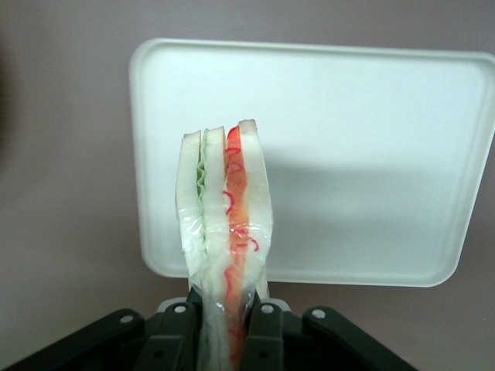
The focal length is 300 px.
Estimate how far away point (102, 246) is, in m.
0.369
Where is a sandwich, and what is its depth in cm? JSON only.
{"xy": [223, 225], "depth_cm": 13.5}
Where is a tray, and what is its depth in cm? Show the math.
Position in the image: (372, 154)
Opposite edges: (304, 282), (314, 45)
Size in pixels = sqrt((314 - 304)**2 + (282 - 45)**2) = 237 px
Physical size ~ 27.1 cm
Depth = focal length * physical size / size in pixels = 300 * 27.1 / 237 = 34.3 cm
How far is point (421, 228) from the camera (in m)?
0.355
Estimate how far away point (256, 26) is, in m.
0.298
